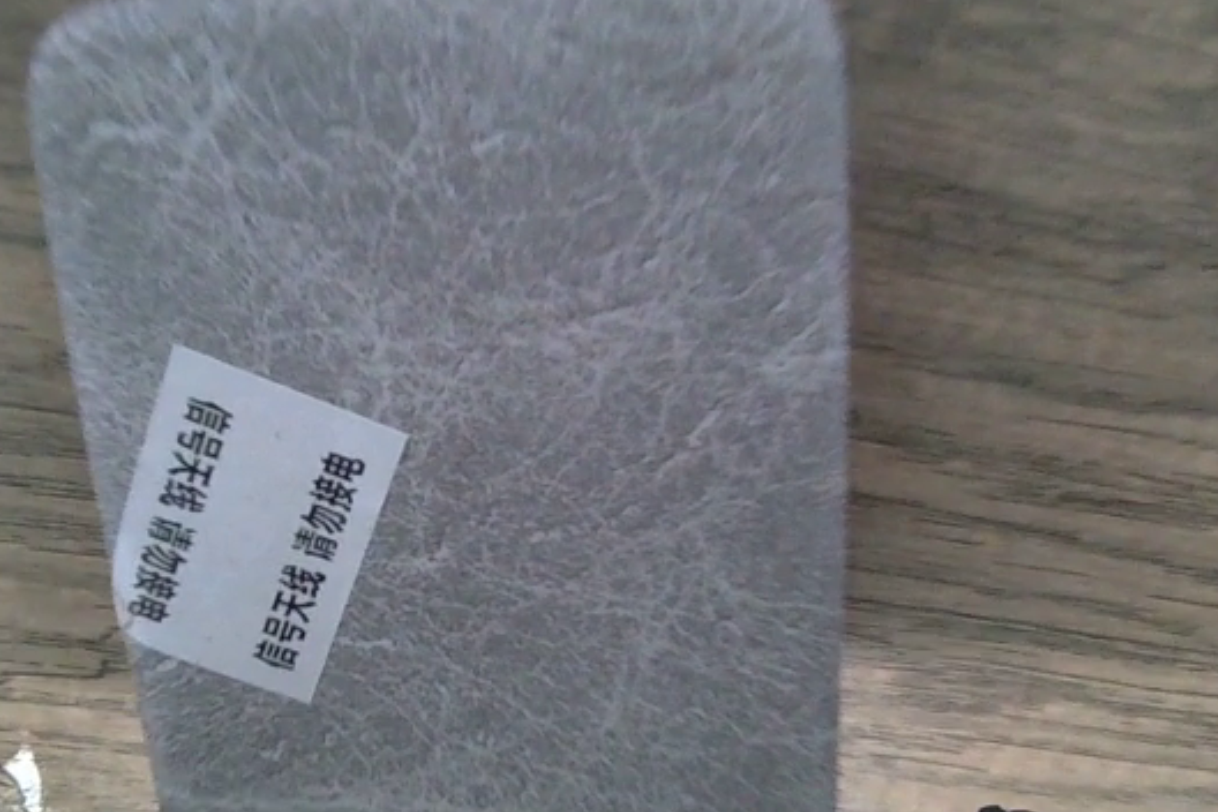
width of the white label? Reply in plain English. -> The true width of the white label is 1.9 centimetres.
Need depth of the white label from the camera. Reply in plain English. -> From where the picture was taken, the white label is about 7.3 centimetres away.
